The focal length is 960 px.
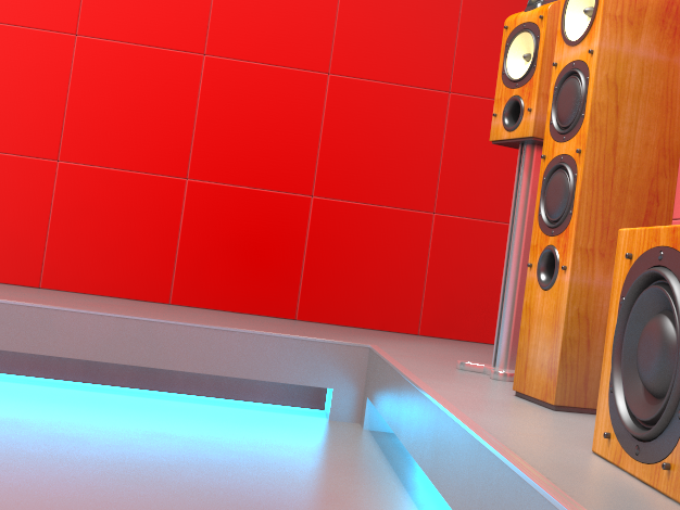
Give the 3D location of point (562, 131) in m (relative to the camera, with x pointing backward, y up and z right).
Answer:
(-2.10, 0.27, 0.49)

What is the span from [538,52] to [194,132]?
1703 millimetres

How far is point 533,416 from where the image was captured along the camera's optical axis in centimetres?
188

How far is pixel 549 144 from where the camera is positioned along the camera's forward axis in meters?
2.17

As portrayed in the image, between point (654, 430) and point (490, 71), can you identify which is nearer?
point (654, 430)

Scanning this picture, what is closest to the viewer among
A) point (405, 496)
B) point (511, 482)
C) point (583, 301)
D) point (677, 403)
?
point (677, 403)

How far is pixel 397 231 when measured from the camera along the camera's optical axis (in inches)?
153

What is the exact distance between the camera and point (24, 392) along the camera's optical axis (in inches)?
113

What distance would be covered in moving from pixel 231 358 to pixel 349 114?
50.3 inches

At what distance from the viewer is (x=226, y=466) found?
2.24m

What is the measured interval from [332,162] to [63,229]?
3.56 ft

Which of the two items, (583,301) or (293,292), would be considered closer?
(583,301)

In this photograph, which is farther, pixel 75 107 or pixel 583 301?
pixel 75 107

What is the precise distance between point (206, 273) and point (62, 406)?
1.18 meters

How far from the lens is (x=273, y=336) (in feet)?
10.0

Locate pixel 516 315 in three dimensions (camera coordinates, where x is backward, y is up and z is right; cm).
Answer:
(-259, -16, 48)

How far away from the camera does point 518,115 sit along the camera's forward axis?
264 cm

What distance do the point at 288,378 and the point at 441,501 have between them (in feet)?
3.28

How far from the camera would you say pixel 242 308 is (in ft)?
12.6

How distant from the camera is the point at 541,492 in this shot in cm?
120

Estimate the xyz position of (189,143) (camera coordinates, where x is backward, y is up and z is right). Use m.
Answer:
(-3.82, 0.44, -0.59)

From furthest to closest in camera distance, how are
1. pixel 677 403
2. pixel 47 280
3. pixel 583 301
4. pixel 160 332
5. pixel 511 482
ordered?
1. pixel 47 280
2. pixel 160 332
3. pixel 583 301
4. pixel 511 482
5. pixel 677 403

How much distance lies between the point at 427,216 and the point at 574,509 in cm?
285
